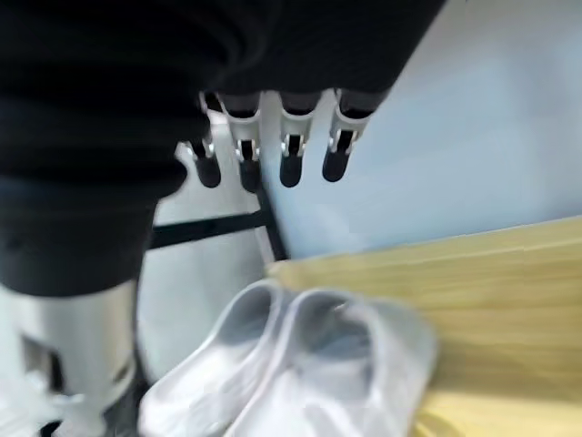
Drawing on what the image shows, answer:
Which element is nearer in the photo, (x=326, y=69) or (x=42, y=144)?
(x=42, y=144)

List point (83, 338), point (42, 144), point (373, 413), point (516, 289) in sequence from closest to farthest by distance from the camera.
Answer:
1. point (42, 144)
2. point (83, 338)
3. point (373, 413)
4. point (516, 289)

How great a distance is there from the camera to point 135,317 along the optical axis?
8.0 centimetres

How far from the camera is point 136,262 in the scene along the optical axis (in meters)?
0.069

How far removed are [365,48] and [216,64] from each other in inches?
1.34

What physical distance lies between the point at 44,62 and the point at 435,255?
0.337 metres

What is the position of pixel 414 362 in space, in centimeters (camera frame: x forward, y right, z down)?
(19.2, 9.1, 8.7)

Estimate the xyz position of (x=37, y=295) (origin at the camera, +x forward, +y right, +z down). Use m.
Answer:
(0.061, -0.051, 0.013)

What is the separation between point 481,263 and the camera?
279 millimetres

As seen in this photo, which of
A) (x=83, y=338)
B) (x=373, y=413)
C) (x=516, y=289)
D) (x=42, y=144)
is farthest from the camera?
(x=516, y=289)

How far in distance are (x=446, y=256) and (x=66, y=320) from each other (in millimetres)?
323

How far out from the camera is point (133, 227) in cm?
6.3

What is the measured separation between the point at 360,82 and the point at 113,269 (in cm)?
7.5

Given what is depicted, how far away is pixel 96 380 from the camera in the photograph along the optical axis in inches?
2.91

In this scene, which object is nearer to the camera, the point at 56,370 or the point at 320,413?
the point at 56,370

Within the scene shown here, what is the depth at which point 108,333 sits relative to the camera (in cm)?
7.1

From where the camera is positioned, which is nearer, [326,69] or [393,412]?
[326,69]

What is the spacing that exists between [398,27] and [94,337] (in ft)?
0.320

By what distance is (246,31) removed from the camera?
53 mm

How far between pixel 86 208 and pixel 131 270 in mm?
20

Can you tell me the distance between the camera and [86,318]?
0.066m

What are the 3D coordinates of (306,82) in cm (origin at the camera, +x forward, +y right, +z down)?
(7.2, 0.7, -3.8)

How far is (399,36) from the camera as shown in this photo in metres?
0.063
